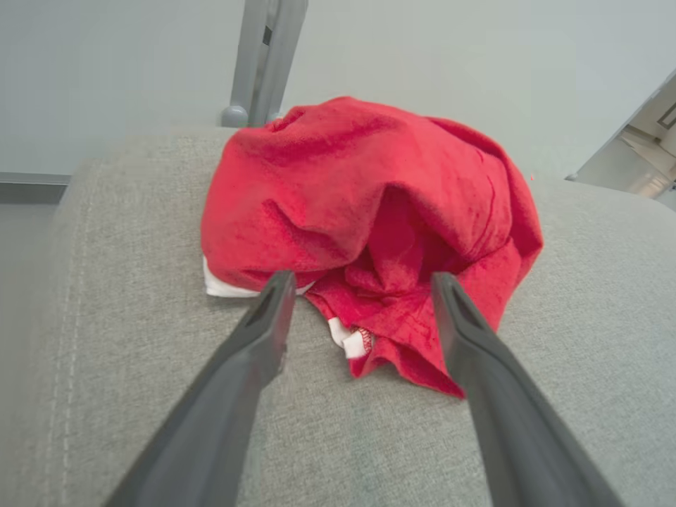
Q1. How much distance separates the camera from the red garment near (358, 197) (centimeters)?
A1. 14

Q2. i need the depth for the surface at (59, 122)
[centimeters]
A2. 48

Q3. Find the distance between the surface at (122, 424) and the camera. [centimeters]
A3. 14

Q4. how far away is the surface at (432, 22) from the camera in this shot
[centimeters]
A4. 52

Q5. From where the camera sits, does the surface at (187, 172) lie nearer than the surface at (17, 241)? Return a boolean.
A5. True

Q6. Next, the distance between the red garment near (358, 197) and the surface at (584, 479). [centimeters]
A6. 11

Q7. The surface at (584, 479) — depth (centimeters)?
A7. 5

